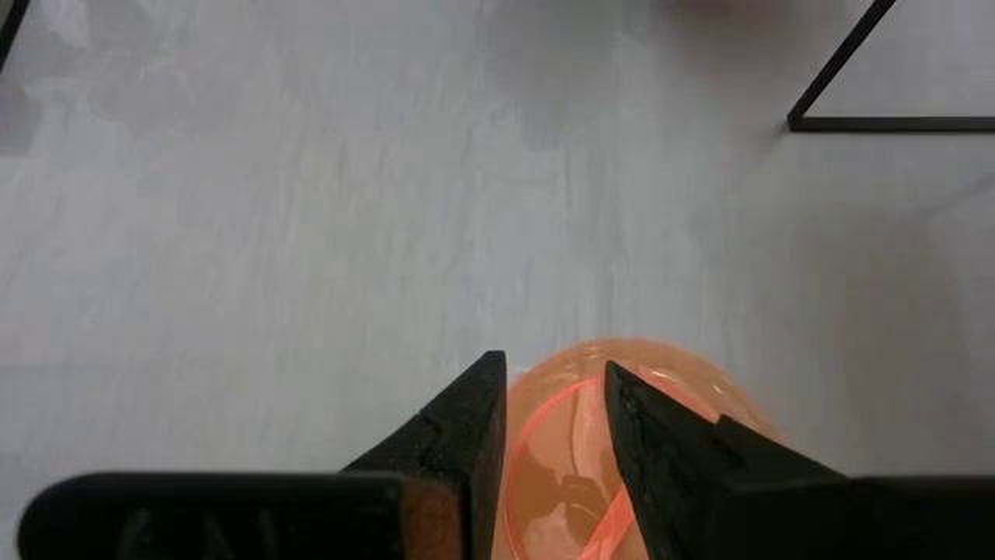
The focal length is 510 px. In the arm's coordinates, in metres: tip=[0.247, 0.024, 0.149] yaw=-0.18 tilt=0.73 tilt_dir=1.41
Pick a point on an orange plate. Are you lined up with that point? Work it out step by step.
Orange plate: at (579, 451)
Going straight down, the gripper lands at: (526, 431)
Offset right in the image ≈ 0.026 m
Offset up in the image ≈ -0.009 m
Image right, in the arm's axes = (cos(yaw), sin(yaw)) = (cos(-0.18), sin(-0.18)) = (0.984, -0.179)
Image up, in the arm's axes = (-sin(yaw), cos(yaw)) = (0.179, 0.984)
Move = offset right · image right + offset up · image up = 0.026 · (0.984, -0.179) + (-0.009) · (0.179, 0.984) = (0.024, -0.014) m
New position = tip + move = (0.247, 0.024) + (0.024, -0.014) = (0.271, 0.010) m
Length of the move = √(0.024² + (-0.014)²) = 0.028 m
Lined up (within 0.02 m)? 0.028 ≥ 0.02, so no
